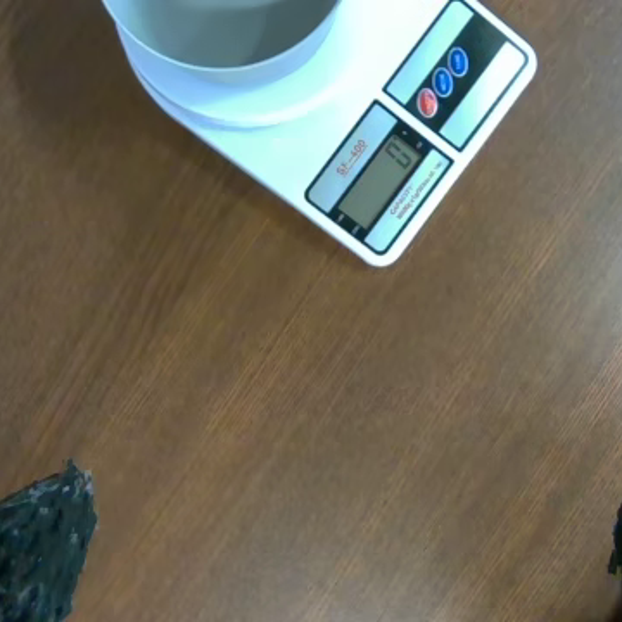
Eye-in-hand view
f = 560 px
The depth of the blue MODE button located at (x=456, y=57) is 0.311 meters.
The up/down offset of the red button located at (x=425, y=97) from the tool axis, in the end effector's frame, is 0.042 meters up.
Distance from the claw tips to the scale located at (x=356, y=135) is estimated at 0.249 meters.
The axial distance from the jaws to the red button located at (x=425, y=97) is 0.260 meters.
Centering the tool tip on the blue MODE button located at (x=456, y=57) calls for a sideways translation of 0.052 meters to the right.
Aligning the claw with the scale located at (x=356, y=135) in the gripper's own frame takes 0.004 meters to the left and 0.024 meters up.
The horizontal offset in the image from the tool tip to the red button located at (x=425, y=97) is 0.034 meters to the right.
